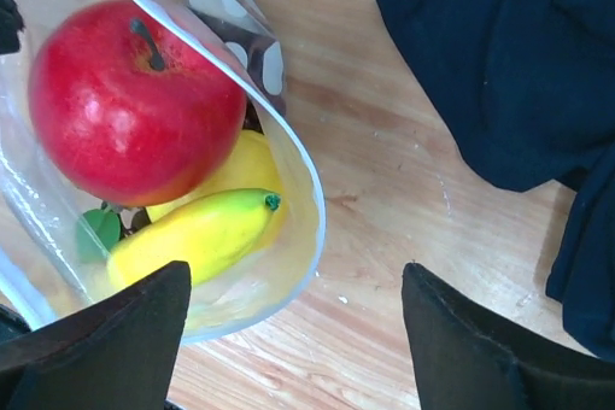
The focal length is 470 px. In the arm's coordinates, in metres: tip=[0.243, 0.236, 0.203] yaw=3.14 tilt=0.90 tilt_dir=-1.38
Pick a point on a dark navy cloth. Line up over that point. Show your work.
Dark navy cloth: pixel (552, 41)
Where the gripper would land: (366, 243)
Offset right in the picture ≈ 0.114 m
Offset up in the picture ≈ 0.123 m
Picture right, in the arm's axes = (cos(yaw), sin(yaw)) = (cos(3.14), sin(3.14)) = (-1.000, 0.002)
Picture up, in the arm's axes = (-sin(yaw), cos(yaw)) = (-0.002, -1.000)
Move = offset right × picture right + offset up × picture up = 0.114 × (-1.000, 0.002) + 0.123 × (-0.002, -1.000) = (-0.114, -0.123) m
Target = tip + move = (0.243, 0.236) + (-0.114, -0.123) = (0.129, 0.113) m
Length of the move = √((-0.114)² + (-0.123)²) = 0.168 m
Lined up before moving (within 0.02 m)? 0.168 ≥ 0.02, so no
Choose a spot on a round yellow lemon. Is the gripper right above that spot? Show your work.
Round yellow lemon: pixel (250, 168)
Where the gripper would land: (366, 243)
Offset right in the picture ≈ -0.036 m
Offset up in the picture ≈ 0.041 m
Picture right, in the arm's axes = (cos(yaw), sin(yaw)) = (cos(3.14), sin(3.14)) = (-1.000, 0.002)
Picture up, in the arm's axes = (-sin(yaw), cos(yaw)) = (-0.002, -1.000)
Move = offset right × picture right + offset up × picture up = -0.036 × (-1.000, 0.002) + 0.041 × (-0.002, -1.000) = (0.036, -0.041) m
Target = tip + move = (0.243, 0.236) + (0.036, -0.041) = (0.279, 0.195) m
Length of the move = √(0.036² + (-0.041)²) = 0.055 m
Lined up (within 0.02 m)? 0.055 ≥ 0.02, so no
